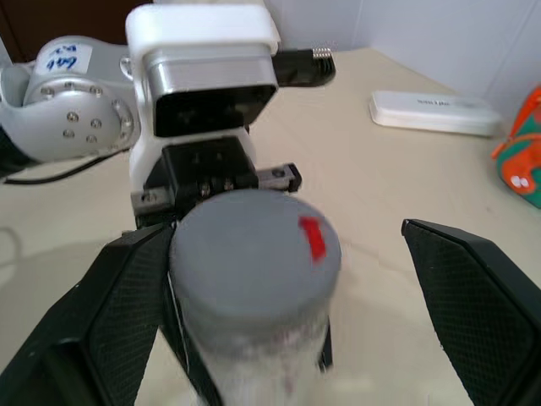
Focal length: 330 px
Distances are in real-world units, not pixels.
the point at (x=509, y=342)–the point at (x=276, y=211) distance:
61 mm.
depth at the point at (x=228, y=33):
98 mm.
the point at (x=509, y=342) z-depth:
60 mm.
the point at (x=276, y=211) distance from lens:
100 mm.
